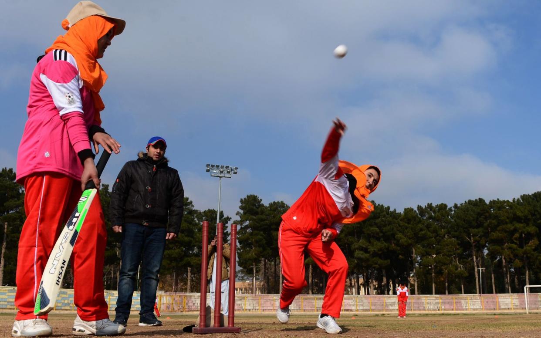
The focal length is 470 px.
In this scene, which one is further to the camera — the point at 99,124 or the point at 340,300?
the point at 340,300

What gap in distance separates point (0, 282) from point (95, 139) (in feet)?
172

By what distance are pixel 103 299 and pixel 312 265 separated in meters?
60.2

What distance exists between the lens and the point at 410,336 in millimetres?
4477

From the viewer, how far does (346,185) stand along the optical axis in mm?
5988

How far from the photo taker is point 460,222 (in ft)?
211

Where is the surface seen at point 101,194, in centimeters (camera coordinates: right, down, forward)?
(-1977, 293, 5541)

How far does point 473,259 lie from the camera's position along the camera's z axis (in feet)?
215

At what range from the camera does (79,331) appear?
3914 mm

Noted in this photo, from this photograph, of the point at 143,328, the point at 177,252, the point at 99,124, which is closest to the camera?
the point at 99,124

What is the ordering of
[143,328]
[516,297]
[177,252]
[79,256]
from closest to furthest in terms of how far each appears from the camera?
[79,256] → [143,328] → [516,297] → [177,252]

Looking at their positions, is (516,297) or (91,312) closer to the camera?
(91,312)

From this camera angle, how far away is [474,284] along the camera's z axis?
77.5 metres

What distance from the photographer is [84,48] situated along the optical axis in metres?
4.30

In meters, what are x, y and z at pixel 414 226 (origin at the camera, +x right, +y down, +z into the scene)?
(18.66, 7.50, 61.66)

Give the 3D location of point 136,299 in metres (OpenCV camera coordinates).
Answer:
(-9.20, 8.96, 32.47)

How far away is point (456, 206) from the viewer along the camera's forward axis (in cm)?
7088

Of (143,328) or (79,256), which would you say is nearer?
(79,256)

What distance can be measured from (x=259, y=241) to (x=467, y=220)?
28.4 meters

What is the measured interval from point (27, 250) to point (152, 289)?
2624 millimetres

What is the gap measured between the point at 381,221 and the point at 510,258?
1604 centimetres

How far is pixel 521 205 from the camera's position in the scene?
210 ft

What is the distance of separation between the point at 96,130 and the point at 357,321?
7226 mm
